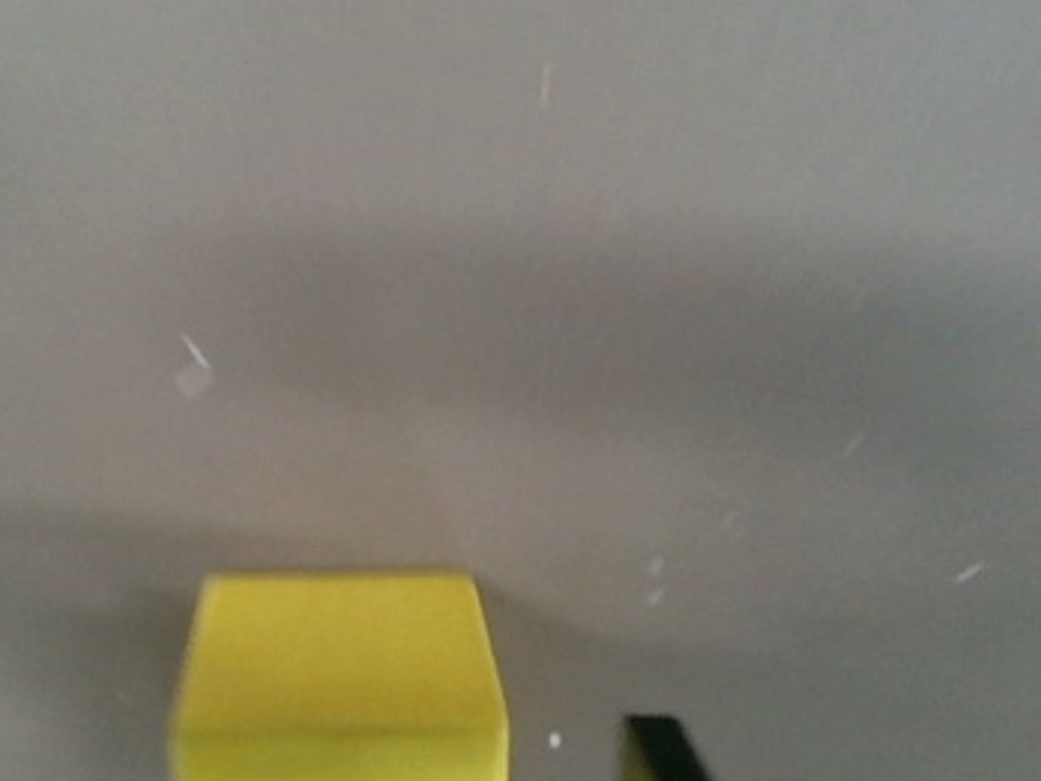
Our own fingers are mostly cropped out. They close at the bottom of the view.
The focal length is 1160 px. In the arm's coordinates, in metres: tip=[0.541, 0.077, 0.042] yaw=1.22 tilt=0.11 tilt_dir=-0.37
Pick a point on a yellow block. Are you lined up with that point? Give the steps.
Yellow block: at (342, 737)
Spot straight below the gripper: (303, 733)
Gap right in the image ≈ 0.005 m
Gap up in the image ≈ 0.000 m
Image right, in the arm's axes = (cos(yaw), sin(yaw)) = (cos(1.22), sin(1.22)) = (0.344, 0.939)
Image up, in the arm's axes = (-sin(yaw), cos(yaw)) = (-0.939, 0.344)
Move = gap right * image right + gap up * image up = 0.005 * (0.344, 0.939) + 0.000 * (-0.939, 0.344) = (0.002, 0.005) m
New position = tip + move = (0.541, 0.077) + (0.002, 0.005) = (0.543, 0.082) m
Length of the move = sqrt(0.002^2 + 0.005^2) = 0.005 m
Lined up (within 0.02 m)? 0.005 < 0.02, so yes
